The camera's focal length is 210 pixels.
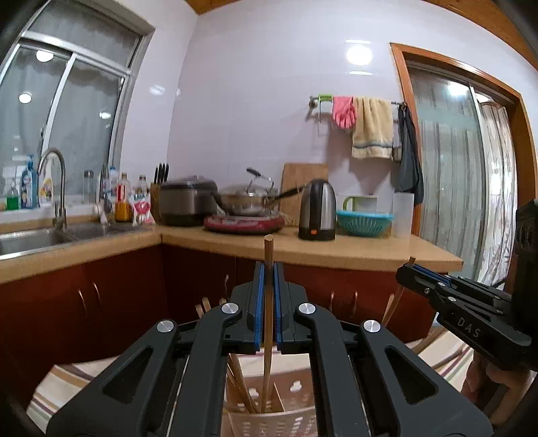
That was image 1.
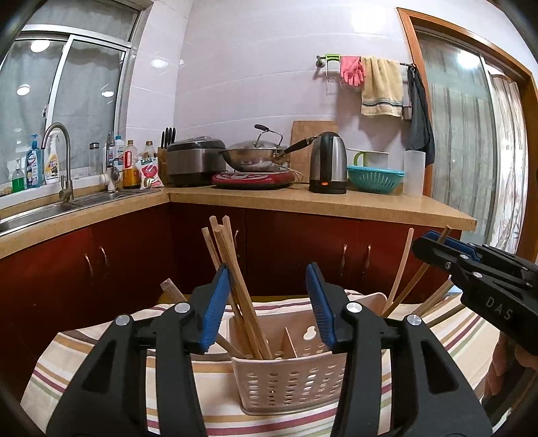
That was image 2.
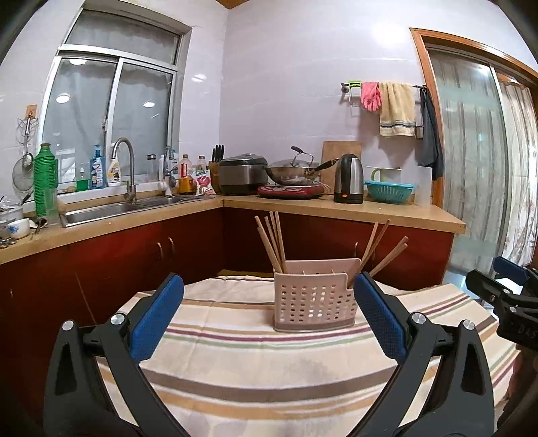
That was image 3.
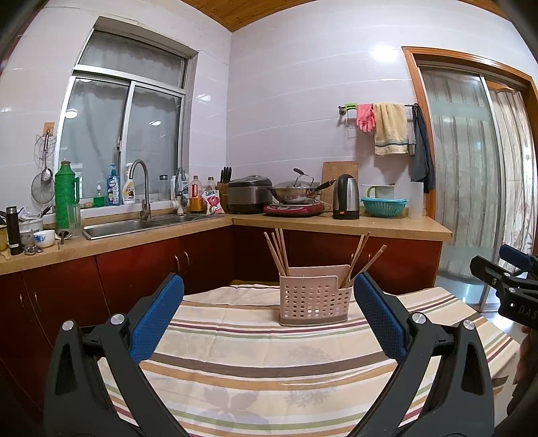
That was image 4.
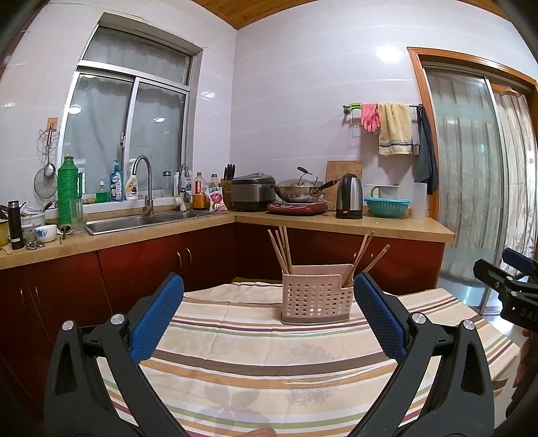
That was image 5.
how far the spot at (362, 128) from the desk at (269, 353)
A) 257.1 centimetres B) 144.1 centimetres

B) 144.1 centimetres

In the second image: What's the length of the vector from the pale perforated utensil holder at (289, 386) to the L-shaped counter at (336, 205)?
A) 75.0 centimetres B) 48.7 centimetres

B) 48.7 centimetres

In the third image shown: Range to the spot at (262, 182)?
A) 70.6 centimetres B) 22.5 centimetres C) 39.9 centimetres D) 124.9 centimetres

D) 124.9 centimetres

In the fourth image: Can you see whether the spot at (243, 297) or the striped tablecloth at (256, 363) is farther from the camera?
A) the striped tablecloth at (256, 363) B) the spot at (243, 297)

B) the spot at (243, 297)

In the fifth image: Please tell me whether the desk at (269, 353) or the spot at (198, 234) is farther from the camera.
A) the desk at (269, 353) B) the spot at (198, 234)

B) the spot at (198, 234)

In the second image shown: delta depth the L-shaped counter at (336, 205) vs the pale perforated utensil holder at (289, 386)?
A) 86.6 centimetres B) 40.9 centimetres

B) 40.9 centimetres

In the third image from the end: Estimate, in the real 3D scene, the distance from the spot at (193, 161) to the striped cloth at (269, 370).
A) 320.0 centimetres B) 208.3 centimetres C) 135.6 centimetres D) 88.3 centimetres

C) 135.6 centimetres

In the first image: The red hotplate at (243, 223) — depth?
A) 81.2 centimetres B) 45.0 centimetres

A) 81.2 centimetres

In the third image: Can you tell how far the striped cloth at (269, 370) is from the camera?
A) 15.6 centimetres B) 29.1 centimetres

B) 29.1 centimetres

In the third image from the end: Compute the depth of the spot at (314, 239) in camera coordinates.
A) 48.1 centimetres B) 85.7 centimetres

B) 85.7 centimetres

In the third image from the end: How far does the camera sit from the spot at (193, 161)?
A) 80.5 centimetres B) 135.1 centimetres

B) 135.1 centimetres

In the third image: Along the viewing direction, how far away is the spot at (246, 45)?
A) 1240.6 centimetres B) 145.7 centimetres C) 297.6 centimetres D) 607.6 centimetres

B) 145.7 centimetres

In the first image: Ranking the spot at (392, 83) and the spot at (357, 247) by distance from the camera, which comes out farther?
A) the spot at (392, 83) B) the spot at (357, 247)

A) the spot at (392, 83)

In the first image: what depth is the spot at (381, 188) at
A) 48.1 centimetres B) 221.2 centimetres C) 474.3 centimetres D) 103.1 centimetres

D) 103.1 centimetres

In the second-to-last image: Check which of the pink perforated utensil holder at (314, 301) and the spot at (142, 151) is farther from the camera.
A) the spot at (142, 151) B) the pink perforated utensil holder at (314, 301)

A) the spot at (142, 151)

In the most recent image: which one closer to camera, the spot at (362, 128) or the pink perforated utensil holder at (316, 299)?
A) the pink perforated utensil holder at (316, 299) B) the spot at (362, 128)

A) the pink perforated utensil holder at (316, 299)

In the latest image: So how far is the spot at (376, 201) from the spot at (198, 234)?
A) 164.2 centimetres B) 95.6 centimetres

B) 95.6 centimetres

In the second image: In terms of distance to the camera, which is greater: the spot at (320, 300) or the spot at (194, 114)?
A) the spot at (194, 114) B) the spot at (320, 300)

A) the spot at (194, 114)

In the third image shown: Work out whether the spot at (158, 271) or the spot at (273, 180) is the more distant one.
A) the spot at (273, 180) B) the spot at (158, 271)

A) the spot at (273, 180)

